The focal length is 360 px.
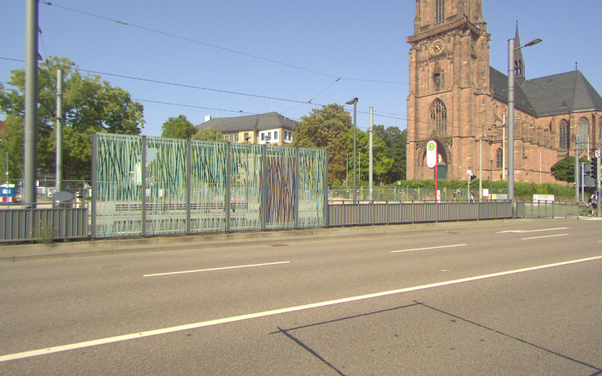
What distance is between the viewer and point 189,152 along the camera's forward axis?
33.6 feet

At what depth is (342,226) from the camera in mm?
13001

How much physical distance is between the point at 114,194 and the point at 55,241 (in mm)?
1676

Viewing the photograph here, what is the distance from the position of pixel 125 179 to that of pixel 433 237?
31.3ft

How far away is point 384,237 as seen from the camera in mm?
11657

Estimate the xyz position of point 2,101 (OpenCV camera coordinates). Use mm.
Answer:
(-41020, -11381, 48170)

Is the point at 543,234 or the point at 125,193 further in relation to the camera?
the point at 543,234

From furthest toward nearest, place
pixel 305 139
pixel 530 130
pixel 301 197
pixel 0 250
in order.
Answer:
pixel 530 130 → pixel 305 139 → pixel 301 197 → pixel 0 250

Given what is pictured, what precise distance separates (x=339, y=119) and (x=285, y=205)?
6070 centimetres

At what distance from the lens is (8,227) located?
8.18 m

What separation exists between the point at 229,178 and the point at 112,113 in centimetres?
5984

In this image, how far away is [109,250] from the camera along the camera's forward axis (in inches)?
343

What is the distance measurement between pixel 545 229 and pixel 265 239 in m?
11.1

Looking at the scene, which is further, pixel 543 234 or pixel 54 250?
pixel 543 234

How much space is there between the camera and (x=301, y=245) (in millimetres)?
9759

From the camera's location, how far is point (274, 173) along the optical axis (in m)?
11.8

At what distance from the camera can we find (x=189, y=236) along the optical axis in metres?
10.2

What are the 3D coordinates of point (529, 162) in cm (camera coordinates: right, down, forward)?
(4905, -533, 7975)

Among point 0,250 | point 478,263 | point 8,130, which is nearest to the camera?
point 478,263

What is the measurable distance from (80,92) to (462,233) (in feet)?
193

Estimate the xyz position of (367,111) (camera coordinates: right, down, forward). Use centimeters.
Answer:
(501, -558, 2765)

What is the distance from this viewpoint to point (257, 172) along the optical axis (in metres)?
11.4
